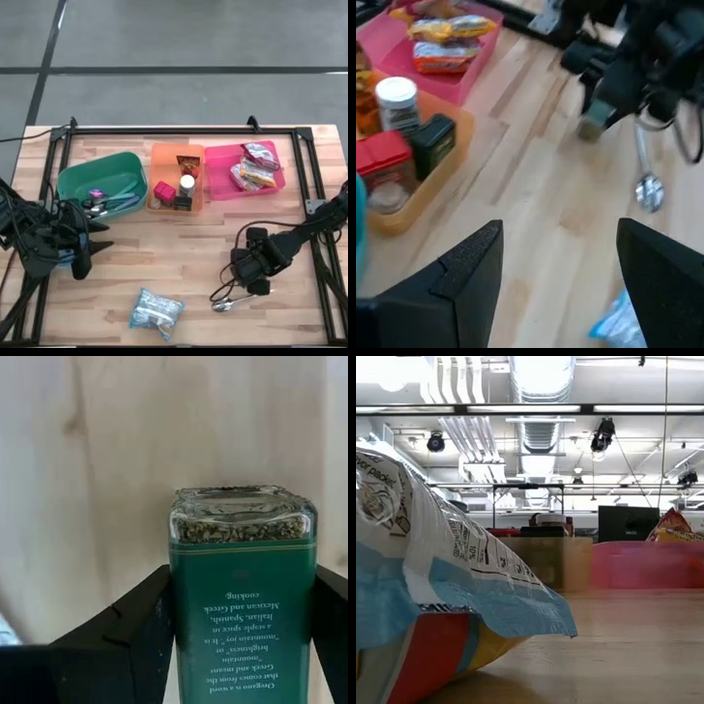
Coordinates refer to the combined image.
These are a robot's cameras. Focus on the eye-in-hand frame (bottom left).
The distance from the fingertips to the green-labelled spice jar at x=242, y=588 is 0.9 in.
